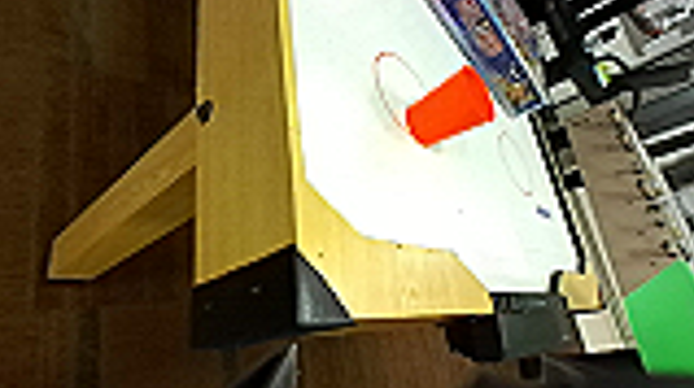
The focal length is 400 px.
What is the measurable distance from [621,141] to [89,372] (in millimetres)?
2529

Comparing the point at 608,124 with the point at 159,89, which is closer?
the point at 159,89

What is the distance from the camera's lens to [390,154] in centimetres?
42.9

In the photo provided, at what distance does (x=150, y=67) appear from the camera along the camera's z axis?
3.830 ft

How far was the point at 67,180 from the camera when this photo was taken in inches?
35.65

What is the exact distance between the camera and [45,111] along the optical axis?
0.928 metres

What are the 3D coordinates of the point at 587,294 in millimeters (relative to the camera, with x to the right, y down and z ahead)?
(428, 179, 698)

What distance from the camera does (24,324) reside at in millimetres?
770

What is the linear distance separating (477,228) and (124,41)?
1133 millimetres

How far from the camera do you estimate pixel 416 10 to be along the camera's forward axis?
0.644m

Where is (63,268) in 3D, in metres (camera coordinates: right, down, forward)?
(-0.524, 0.138, 0.741)

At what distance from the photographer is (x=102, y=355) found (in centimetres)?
84.3

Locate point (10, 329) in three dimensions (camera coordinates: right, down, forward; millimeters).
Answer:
(-632, 255, 754)

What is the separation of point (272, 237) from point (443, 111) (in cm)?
25.8

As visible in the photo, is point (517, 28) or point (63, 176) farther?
point (63, 176)

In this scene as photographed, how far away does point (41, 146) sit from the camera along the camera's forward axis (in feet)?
2.928

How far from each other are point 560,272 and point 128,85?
3.738ft

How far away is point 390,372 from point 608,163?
1.705 m

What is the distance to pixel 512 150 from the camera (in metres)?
0.767

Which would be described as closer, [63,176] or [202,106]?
[202,106]

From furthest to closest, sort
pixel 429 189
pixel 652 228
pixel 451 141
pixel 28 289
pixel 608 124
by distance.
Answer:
pixel 608 124, pixel 652 228, pixel 28 289, pixel 451 141, pixel 429 189

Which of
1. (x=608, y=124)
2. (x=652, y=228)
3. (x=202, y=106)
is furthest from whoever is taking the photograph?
(x=608, y=124)

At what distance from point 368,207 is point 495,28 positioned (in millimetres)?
513
